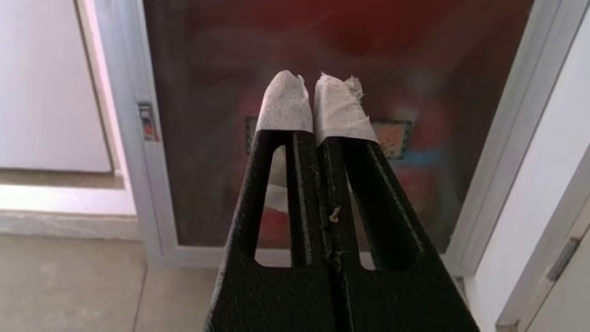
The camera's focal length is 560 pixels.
1. Which object lies further away from the lens, the point at (100, 23) or the point at (180, 181)?
A) the point at (180, 181)
B) the point at (100, 23)
A
2. Which object lies further away from the lens, the point at (507, 285) or the point at (133, 289)?
A) the point at (133, 289)
B) the point at (507, 285)
A
3. Which object lies further away from the lens, the point at (517, 177) or the point at (583, 147)?
A) the point at (583, 147)
B) the point at (517, 177)
B
4. Checking: how far is the red label near (395, 139) from my camera right now?
A) 143 cm
B) 68 cm
C) 209 cm
D) 99 cm
D
5. distance from camera to the point at (212, 207)?
A) 308 cm
B) 511 cm
C) 186 cm
D) 112 cm
D
